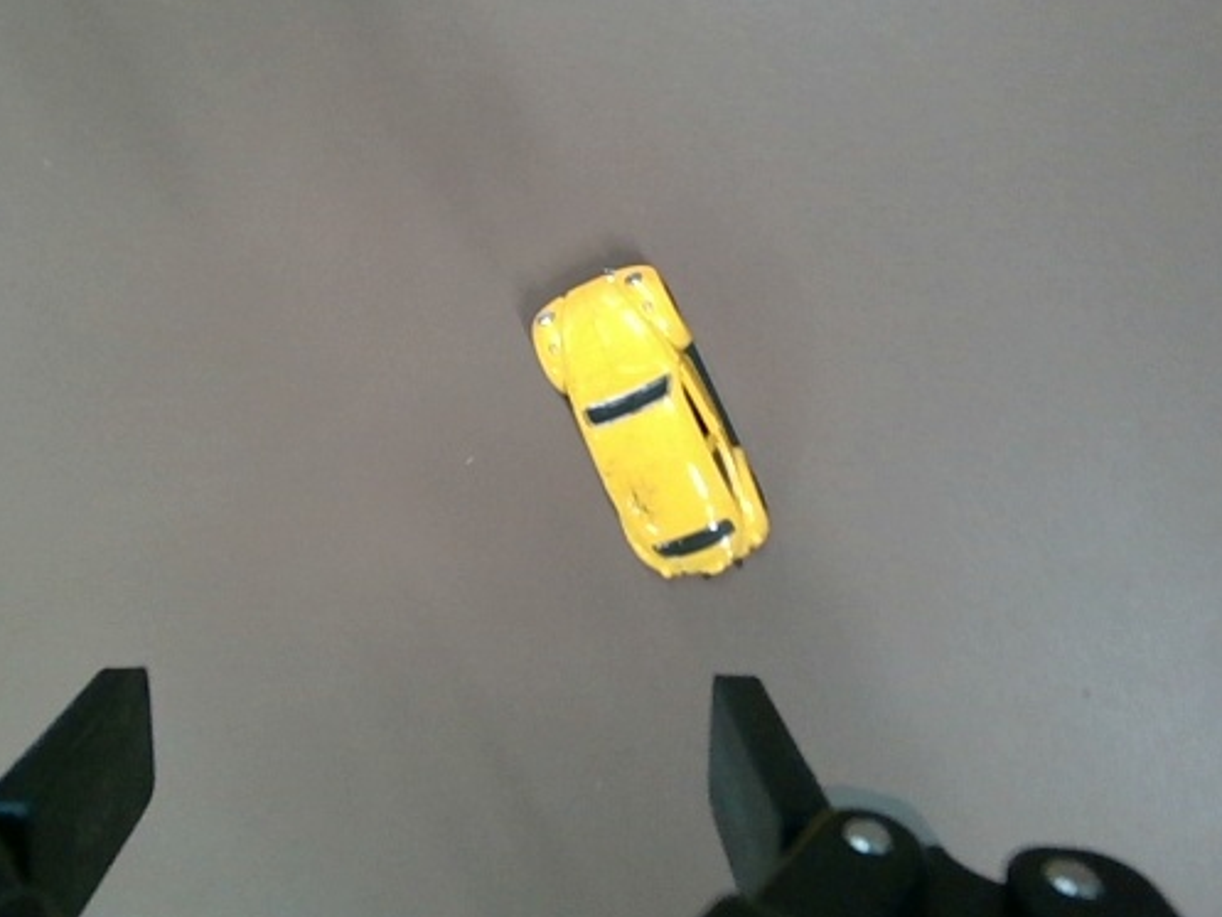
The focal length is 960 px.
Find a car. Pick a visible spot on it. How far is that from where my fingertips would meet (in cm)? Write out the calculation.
Where the fingertips would meet: at (440, 694), depth ~ 16.4 cm
Car: at (613, 342), depth ~ 29.0 cm
Ahead = object depth - fingertip depth = 29.0 - 16.4 = 12.6 cm
Right of the fingertips ~ 4.4 cm
Down from the fingertips ~ -6.1 cm
Straight-line distance = sqrt(ahead**2 + right**2 + down**2) = sqrt(12.6**2 + 4.4**2 + (-6.1)**2) = 14.7 cm
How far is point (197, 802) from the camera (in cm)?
39.3
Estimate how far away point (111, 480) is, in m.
0.374
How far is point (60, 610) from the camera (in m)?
0.390
